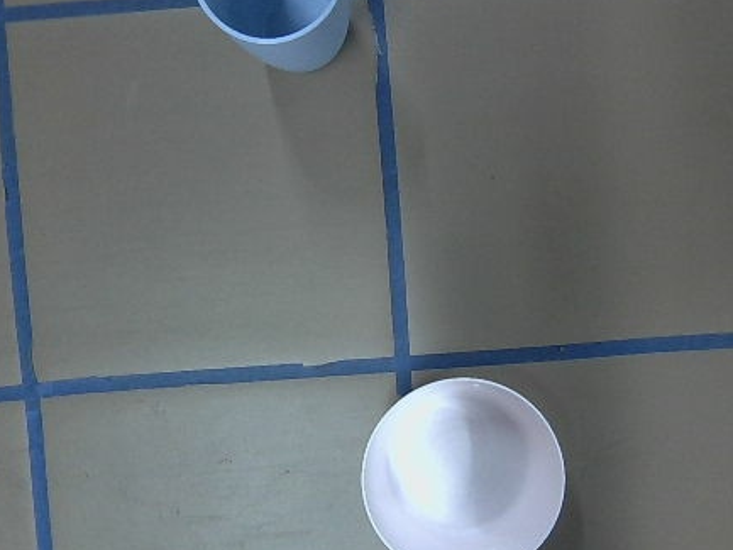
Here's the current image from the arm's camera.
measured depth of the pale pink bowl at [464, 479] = 0.49 m
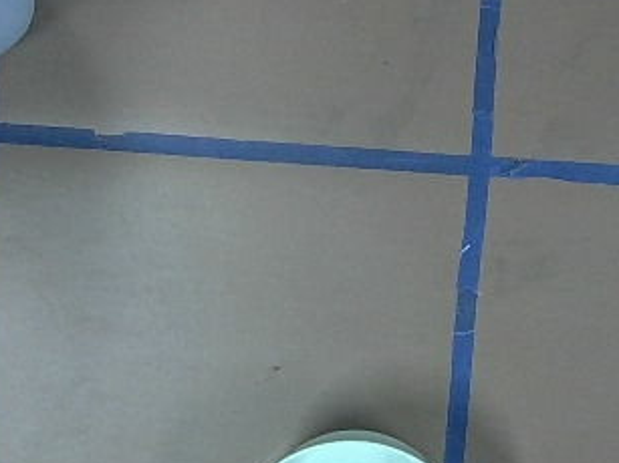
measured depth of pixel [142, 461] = 0.49 m
